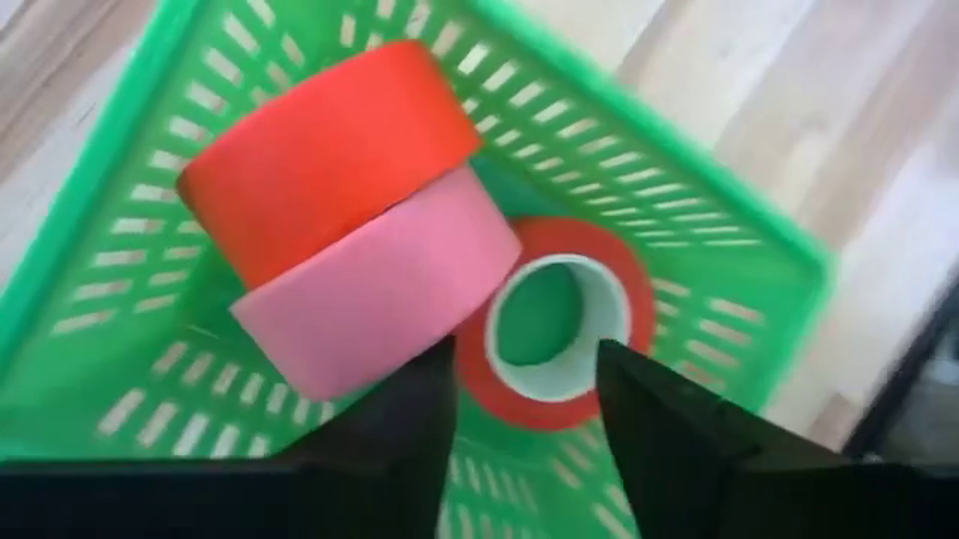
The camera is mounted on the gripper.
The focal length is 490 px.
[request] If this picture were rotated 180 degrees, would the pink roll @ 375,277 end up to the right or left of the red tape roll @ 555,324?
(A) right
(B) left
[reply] A
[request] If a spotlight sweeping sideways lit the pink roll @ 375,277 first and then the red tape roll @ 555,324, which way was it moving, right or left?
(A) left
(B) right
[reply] B
